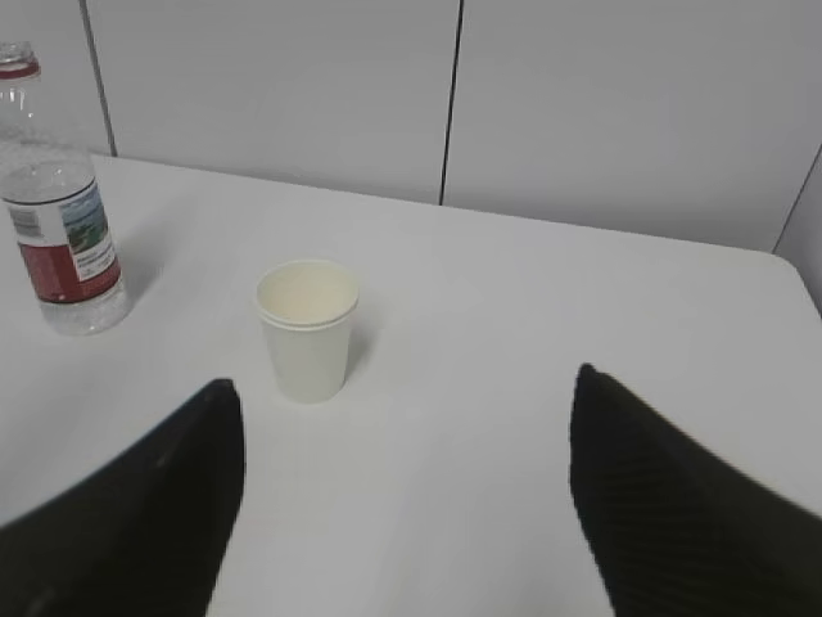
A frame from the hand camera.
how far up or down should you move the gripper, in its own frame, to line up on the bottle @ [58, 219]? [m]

down by 0.073 m

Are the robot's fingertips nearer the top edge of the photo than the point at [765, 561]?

yes

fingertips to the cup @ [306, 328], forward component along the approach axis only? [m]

about 0.272 m

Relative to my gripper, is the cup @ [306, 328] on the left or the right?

left

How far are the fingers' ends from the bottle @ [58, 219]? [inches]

about 16.8 in

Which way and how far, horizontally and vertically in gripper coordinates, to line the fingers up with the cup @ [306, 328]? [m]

left by 0.063 m, then down by 0.127 m

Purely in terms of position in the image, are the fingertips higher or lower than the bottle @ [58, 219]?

lower

